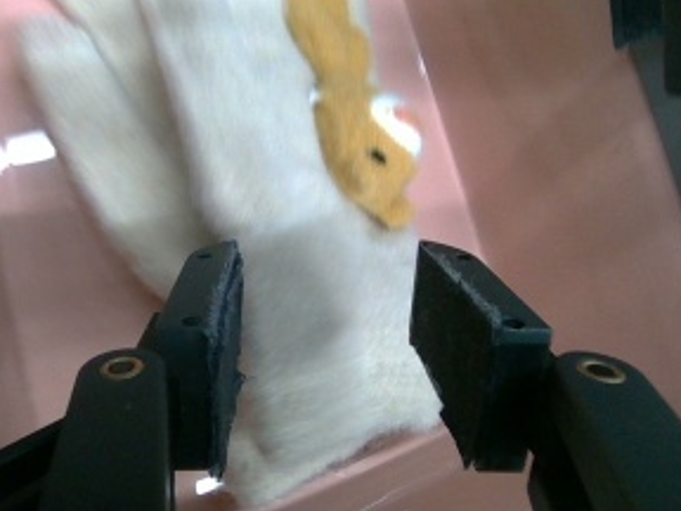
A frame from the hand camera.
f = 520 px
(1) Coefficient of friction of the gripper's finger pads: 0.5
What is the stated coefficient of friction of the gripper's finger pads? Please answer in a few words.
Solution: It is 0.5.
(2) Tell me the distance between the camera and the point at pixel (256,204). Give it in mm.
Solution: It's 111 mm away.
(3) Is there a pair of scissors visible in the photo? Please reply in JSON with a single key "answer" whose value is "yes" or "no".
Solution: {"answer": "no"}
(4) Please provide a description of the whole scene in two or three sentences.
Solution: A fuzzy, off-white fabric item, decorated with an orange-brown animal figure with a white muzzle, lies on a glossy pink surface that appears to be the inside of a container. Two black gripper fingers extend into the view from the lower left and lower right, on either side of the fabric.
